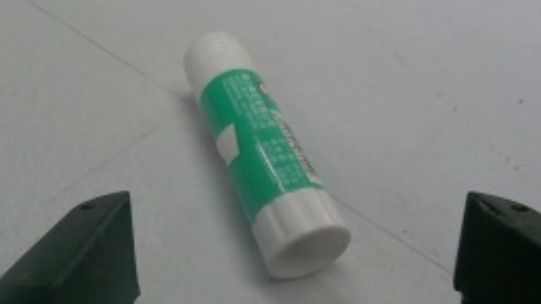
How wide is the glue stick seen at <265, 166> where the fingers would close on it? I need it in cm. 2.2 cm
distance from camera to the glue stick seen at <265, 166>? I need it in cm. 13.5 cm
